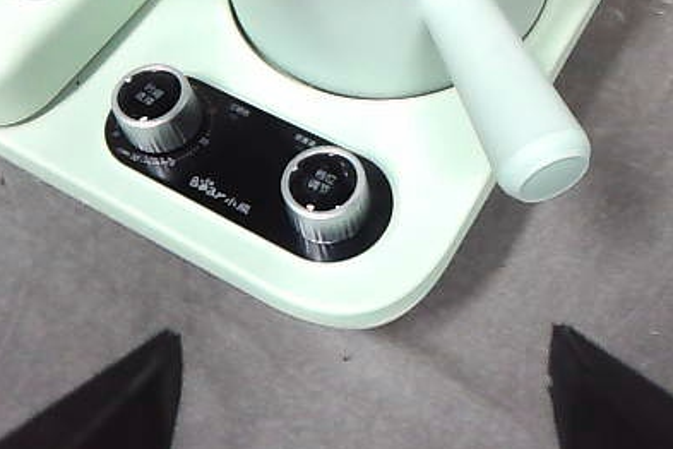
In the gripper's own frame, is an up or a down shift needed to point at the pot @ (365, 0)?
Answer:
Up.
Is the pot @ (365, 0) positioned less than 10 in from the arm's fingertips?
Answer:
Yes.
